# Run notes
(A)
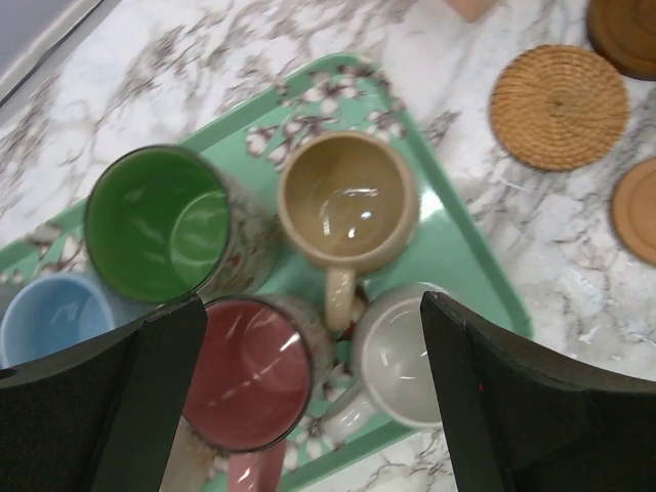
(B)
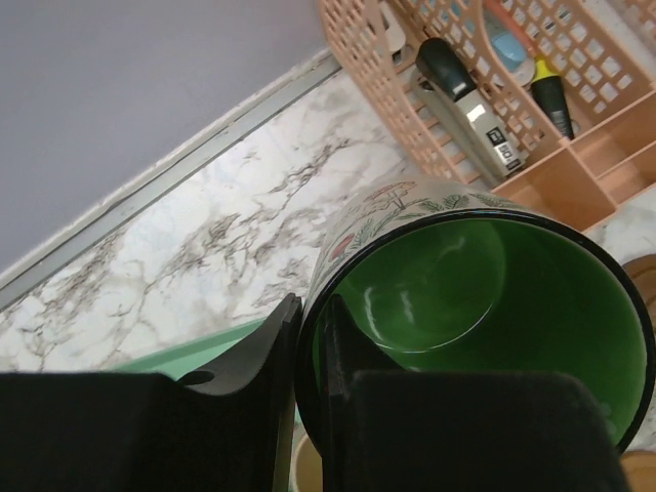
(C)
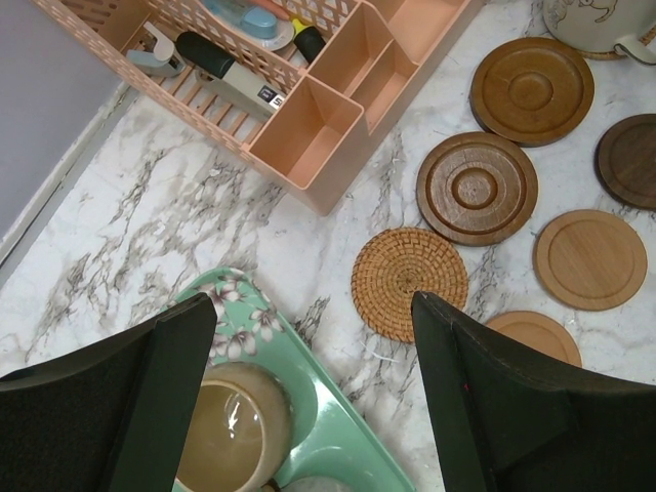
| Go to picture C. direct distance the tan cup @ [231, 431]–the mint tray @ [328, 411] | 9 cm |
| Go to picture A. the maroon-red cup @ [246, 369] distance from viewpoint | 33 cm |
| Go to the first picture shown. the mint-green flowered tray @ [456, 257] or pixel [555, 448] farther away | the mint-green flowered tray @ [456, 257] |
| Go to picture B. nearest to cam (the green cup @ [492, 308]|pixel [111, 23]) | the green cup @ [492, 308] |
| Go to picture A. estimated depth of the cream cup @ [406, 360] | 32 cm |
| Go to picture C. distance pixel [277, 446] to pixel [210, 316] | 20 cm |
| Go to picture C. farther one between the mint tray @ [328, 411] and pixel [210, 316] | the mint tray @ [328, 411] |
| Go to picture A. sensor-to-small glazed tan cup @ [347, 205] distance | 33 cm |
